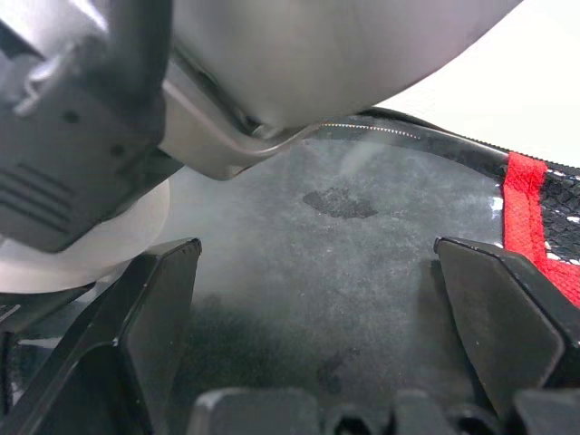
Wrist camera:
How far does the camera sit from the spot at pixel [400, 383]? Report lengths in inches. About 3.4 inches
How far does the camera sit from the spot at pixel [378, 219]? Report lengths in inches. About 4.7 inches
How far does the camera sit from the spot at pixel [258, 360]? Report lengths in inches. About 3.6 inches
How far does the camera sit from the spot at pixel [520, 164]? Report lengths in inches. About 4.8 inches
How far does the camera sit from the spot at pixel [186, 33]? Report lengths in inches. About 1.9 inches
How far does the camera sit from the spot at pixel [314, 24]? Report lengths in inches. About 1.8 inches
